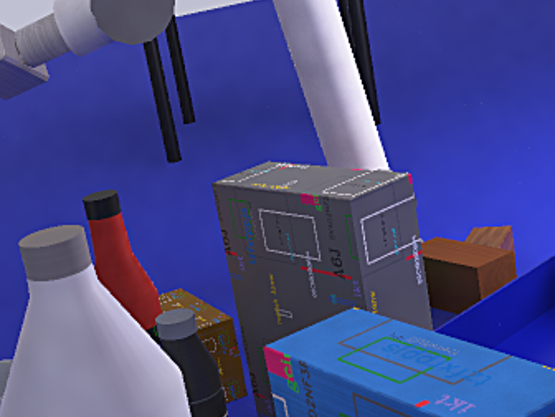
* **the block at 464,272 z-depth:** 107.2 centimetres
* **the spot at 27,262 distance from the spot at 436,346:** 19.1 centimetres
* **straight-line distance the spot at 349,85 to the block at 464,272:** 23.6 centimetres
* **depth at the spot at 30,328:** 45.5 centimetres
